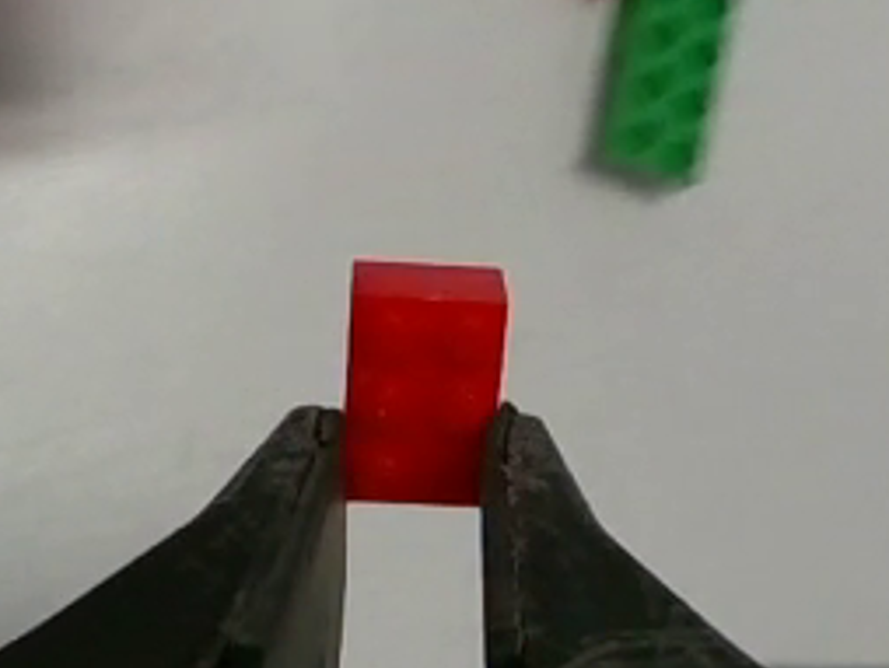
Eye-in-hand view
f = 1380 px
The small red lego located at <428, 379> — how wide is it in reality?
16 millimeters

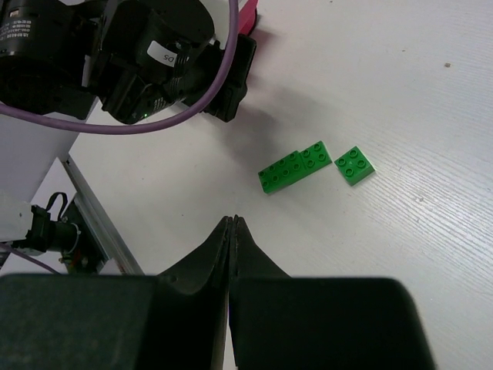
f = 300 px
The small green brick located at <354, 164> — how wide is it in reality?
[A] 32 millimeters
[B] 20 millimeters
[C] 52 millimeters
A

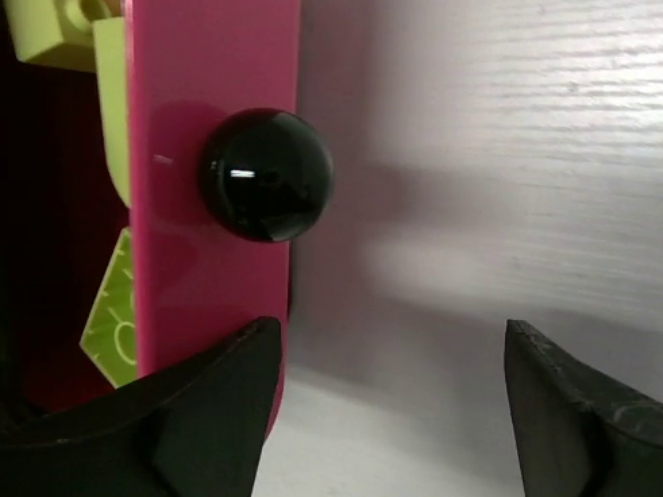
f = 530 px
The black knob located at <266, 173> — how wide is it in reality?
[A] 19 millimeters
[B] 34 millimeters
B

